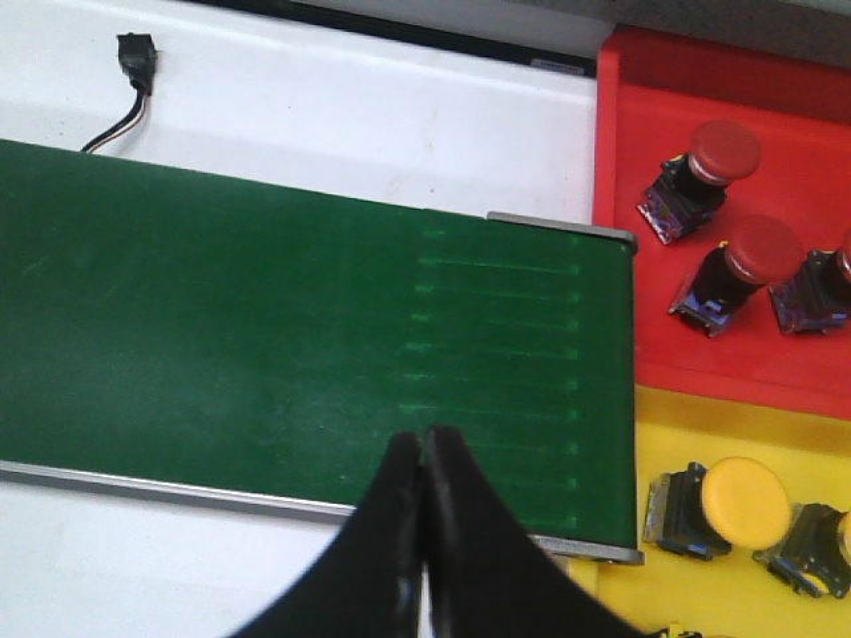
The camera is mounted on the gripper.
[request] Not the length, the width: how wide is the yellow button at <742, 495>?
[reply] ~1.5 in
